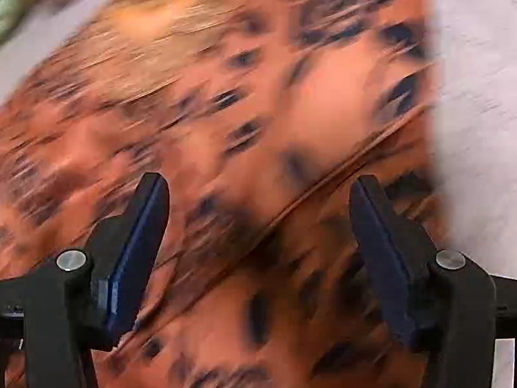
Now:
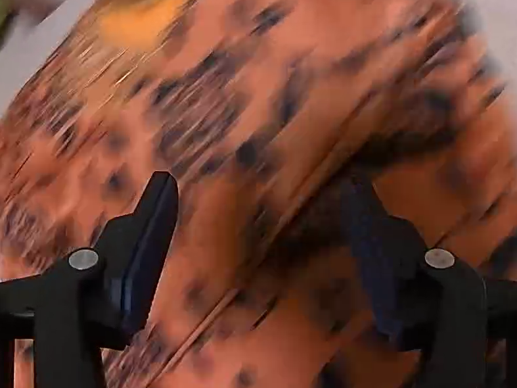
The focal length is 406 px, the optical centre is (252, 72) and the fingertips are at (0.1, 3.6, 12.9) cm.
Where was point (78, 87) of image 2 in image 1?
[90, 64]
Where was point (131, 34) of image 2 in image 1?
[141, 27]
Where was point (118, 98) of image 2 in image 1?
[125, 76]
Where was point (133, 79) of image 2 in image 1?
[139, 64]
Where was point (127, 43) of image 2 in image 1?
[136, 33]
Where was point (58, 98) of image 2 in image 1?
[70, 73]
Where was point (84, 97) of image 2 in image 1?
[94, 74]
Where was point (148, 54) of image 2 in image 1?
[155, 45]
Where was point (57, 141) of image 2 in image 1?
[65, 108]
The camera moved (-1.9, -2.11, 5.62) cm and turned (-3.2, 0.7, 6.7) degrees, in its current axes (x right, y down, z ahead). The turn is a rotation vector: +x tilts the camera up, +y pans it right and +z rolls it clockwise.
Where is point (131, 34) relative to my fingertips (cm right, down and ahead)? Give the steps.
In image 1: (141, 27)
Lens distortion: small
Without the rotation = (141, 27) rotated by (3.2, -0.7, -6.7) degrees = (129, 17)
Shift in y = 17 - 34 = -17 px
Pixels from centre = 17 - 72 = -55 px
Depth = (focal length · move down - pixels from centre · move ahead) / shift = (406 · (-2.11) - (-55) · 5.62) / (-17) = (-856.66 - (-309.1)) / (-17) = -547.56 / (-17) = 32.2 cm
Right of the camera ≈ -9.9 cm
Down from the camera ≈ -3.1 cm
From the fingertips = (right, down, depth) - fingertips = (-9.9, -3.1, 32.2) - (0.1, 3.6, 12.9) = (-10.0, -6.7, 19.3) cm
If I closed now, would that point be between the fingertips? no
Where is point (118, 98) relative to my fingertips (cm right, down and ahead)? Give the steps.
In image 1: (125, 76)
Lens distortion: small
Without the rotation = (125, 76) rotated by (3.2, -0.7, -6.7) degrees = (120, 68)
Shift in y = 68 - 98 = -30 px
Pixels from centre = 68 - 72 = -4 px
Depth = (focal length · move down - pixels from centre · move ahead) / shift = (406 · (-2.11) - (-4) · 5.62) / (-30) = (-856.66 - (-22.48)) / (-30) = -834.18 / (-30) = 27.8 cm
Right of the camera ≈ -9.5 cm
Down from the camera ≈ 1.9 cm
From the fingertips = (right, down, depth) - fingertips = (-9.5, 1.9, 27.8) - (0.1, 3.6, 12.9) = (-9.6, -1.7, 14.9) cm
If I closed now, would that point be between the fingertips? no
